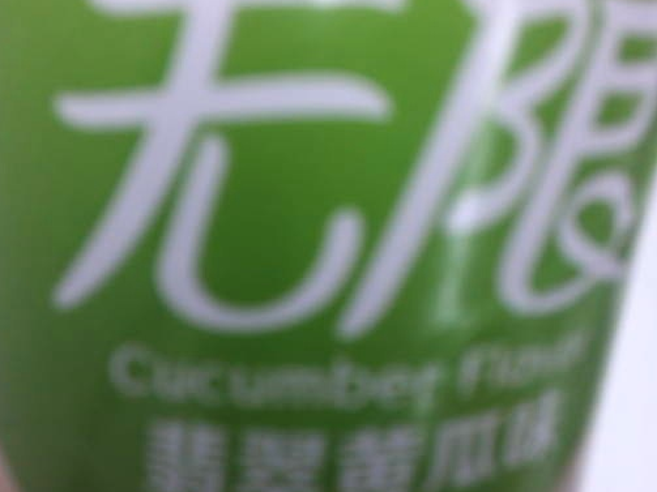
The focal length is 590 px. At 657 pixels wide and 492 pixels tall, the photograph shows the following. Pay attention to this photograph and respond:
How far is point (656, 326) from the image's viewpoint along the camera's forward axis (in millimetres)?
221

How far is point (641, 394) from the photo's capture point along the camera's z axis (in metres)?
0.221

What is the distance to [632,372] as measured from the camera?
221mm

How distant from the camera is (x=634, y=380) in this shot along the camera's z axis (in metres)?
0.221
